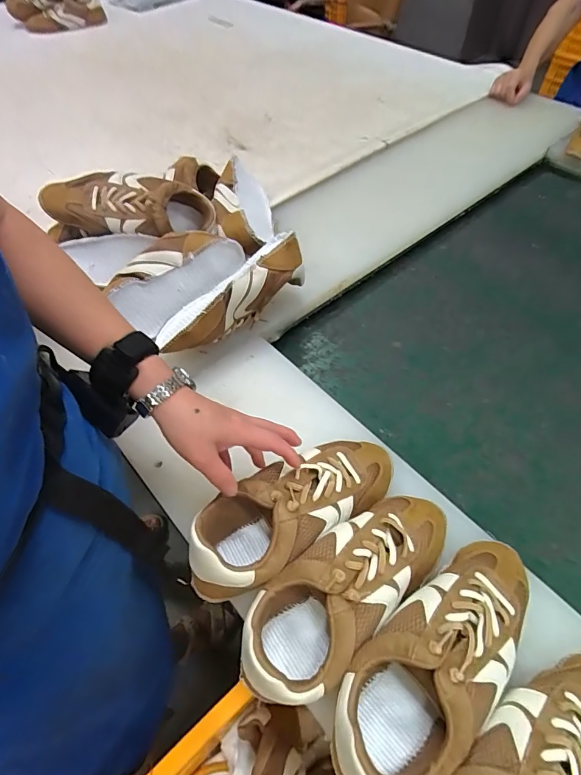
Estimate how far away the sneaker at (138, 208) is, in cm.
62.1
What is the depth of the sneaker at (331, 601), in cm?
38.2
